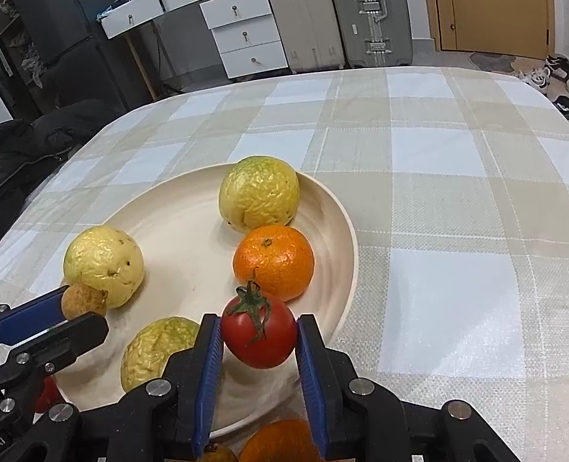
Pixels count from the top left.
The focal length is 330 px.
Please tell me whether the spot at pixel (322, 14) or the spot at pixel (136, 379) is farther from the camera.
the spot at pixel (322, 14)
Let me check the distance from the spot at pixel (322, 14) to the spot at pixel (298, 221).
159.3 centimetres
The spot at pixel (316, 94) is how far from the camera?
38.6 centimetres
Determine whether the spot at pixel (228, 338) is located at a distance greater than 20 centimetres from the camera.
nope
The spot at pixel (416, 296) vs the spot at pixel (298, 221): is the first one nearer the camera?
yep
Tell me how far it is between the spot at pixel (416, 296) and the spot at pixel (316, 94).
30.1 centimetres
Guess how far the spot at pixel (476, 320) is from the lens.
14.8 centimetres
